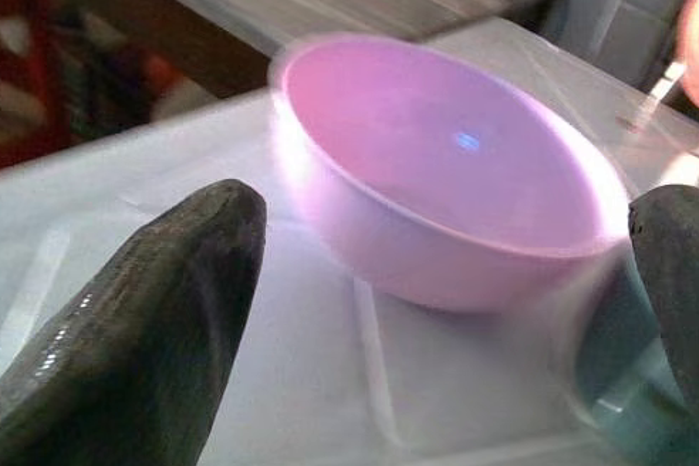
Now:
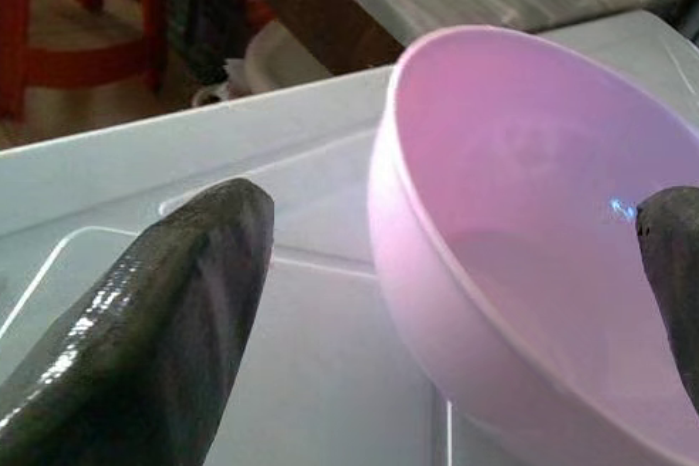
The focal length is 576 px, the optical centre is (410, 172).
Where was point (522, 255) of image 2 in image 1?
[409, 201]
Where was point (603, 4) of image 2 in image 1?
[459, 17]
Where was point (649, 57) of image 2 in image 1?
[505, 53]
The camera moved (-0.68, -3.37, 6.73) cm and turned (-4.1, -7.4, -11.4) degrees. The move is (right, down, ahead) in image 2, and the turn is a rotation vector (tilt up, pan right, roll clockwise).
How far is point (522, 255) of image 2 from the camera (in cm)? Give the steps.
Match in image 1: (409, 201)
Lens distortion: small
With the camera's turn undone = (409, 201) rotated by (4.1, 7.4, 11.4) degrees = (482, 167)
Disparity in y = 167 - 255 = -88 px
Pixels from centre = 167 - 172 = -5 px
Depth = (focal length · move down - pixels from centre · move ahead) / disparity = (576 · (-3.37) - (-5) · 6.73) / (-88) = (-1941.12 - (-33.65)) / (-88) = -1907.47 / (-88) = 21.7 cm
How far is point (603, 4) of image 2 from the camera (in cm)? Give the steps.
Match in image 1: (459, 17)
Lens distortion: small
With the camera's turn undone = (459, 17) rotated by (4.1, 7.4, 11.4) degrees = (572, -11)
Disparity in x = 572 - 603 = -31 px
Pixels from centre = 572 - 410 = 162 px
Depth = (focal length · move right - pixels from centre · move ahead) / disparity = (576 · (-0.68) - 162 · 6.73) / (-31) = (-391.68 - 1090.26) / (-31) = -1481.94 / (-31) = 47.8 cm
